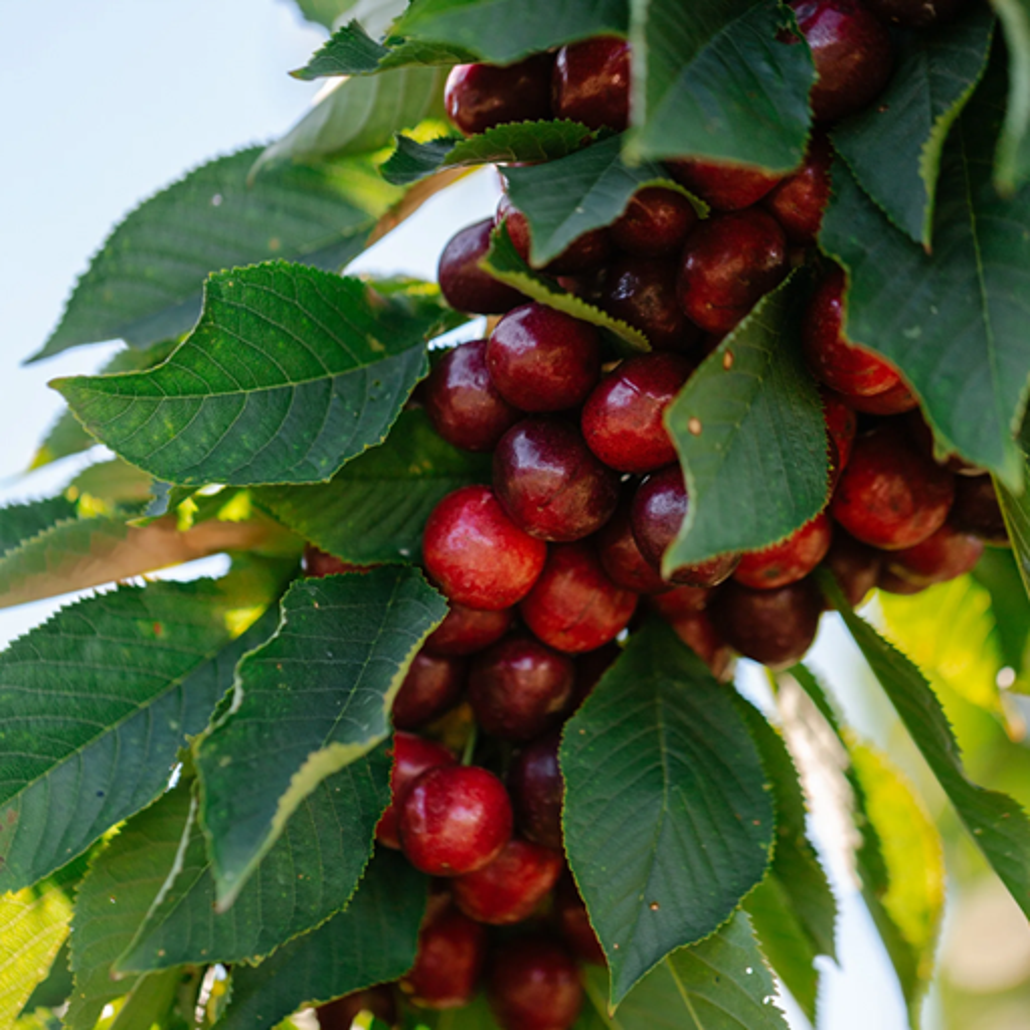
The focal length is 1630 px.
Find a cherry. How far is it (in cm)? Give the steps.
Position in the image: (892, 491)
Edges: (857, 439), (922, 540)
Size in pixels = sqrt((922 - 857)^2 + (540 - 439)^2) = 120 px
Actual size: about 2.4 cm
Distance = focal length * actual size / size in pixels = 1630 * 2.4 / 120 = 32.6 cm
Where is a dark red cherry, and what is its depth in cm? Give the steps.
Position in the image: (479, 552)
Edges: (437, 505), (522, 598)
Size in pixels = sqrt((522 - 437)^2 + (598 - 505)^2) = 126 px
Actual size: about 2.4 cm
Distance = focal length * actual size / size in pixels = 1630 * 2.4 / 126 = 31.0 cm
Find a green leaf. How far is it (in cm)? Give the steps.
Position in the image: (264, 383)
Edges: (95, 435), (433, 326)
Size in pixels = sqrt((433 - 95)^2 + (435 - 326)^2) = 355 px
Actual size: about 6.7 cm
Distance = focal length * actual size / size in pixels = 1630 * 6.7 / 355 = 30.8 cm
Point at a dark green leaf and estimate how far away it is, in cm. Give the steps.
Position in the image: (662, 805)
Edges: (618, 1002), (662, 624)
Size in pixels = sqrt((662 - 618)^2 + (1002 - 624)^2) = 381 px
Actual size: about 7.3 cm
Distance = focal length * actual size / size in pixels = 1630 * 7.3 / 381 = 31.2 cm
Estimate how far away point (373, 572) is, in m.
0.323
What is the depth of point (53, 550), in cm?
35.7
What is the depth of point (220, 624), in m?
0.349
